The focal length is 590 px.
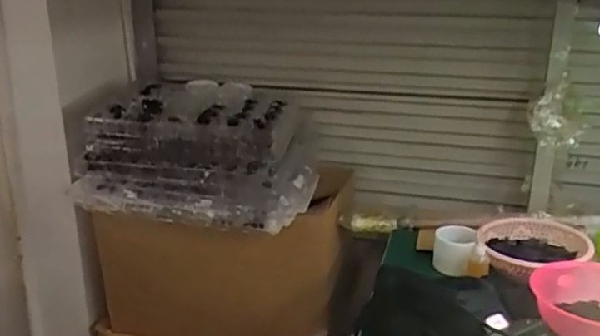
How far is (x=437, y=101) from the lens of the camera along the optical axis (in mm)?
1487

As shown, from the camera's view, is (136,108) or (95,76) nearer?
(136,108)

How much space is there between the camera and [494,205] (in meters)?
1.49

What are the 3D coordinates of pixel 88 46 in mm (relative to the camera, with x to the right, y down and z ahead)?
(-610, -350, 1707)

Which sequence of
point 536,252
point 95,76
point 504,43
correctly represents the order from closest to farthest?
1. point 536,252
2. point 504,43
3. point 95,76

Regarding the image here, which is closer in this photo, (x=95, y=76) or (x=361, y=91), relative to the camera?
(x=361, y=91)

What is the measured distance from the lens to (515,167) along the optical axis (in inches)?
56.41

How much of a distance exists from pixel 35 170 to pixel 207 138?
1.844ft

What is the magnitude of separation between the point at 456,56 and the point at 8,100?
113.2 cm

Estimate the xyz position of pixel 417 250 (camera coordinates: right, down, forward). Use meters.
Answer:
(0.251, 0.176, 1.257)

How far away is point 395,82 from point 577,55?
0.43 meters

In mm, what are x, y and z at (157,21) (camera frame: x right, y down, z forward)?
(-409, -423, 1701)

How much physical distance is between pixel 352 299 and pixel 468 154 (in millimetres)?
574

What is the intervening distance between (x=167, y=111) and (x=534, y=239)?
85.9cm

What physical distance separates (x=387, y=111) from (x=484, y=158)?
27.0 cm

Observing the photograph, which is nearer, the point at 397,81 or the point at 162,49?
the point at 397,81

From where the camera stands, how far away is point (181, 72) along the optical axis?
5.516 ft

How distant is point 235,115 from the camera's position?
1392 millimetres

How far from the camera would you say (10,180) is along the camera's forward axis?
61.83 inches

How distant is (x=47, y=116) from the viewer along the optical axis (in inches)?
58.90

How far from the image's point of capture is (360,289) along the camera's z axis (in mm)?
1730

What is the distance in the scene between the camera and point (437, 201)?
1581 millimetres

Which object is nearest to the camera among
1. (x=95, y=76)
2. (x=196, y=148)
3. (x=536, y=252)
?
(x=536, y=252)
